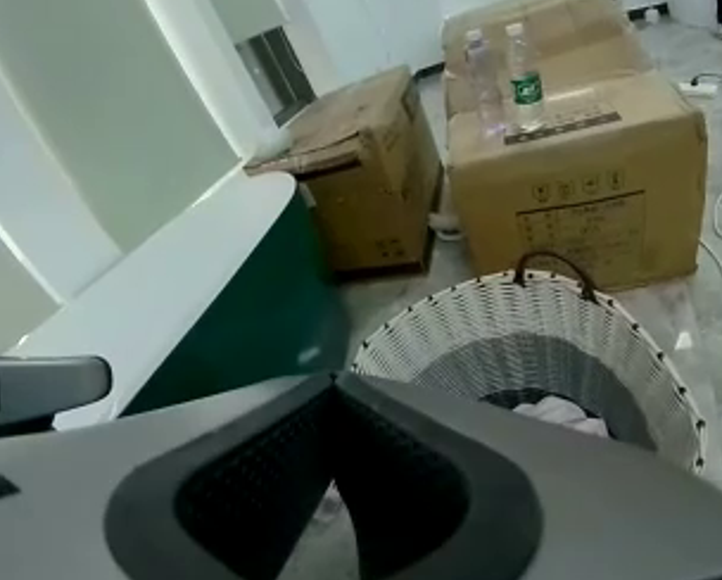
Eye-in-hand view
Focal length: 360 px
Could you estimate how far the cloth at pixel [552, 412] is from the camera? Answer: Roughly 602 millimetres from the viewpoint.
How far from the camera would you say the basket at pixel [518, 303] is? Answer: Its depth is about 548 millimetres.
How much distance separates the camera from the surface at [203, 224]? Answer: Roughly 1057 millimetres.
